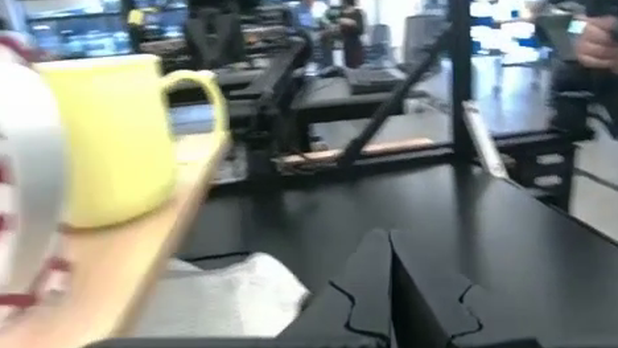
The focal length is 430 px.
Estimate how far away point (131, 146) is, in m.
0.228
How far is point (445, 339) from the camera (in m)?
0.061
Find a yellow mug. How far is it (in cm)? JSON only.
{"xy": [110, 89], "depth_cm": 21.3}
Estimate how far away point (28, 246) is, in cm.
14.2
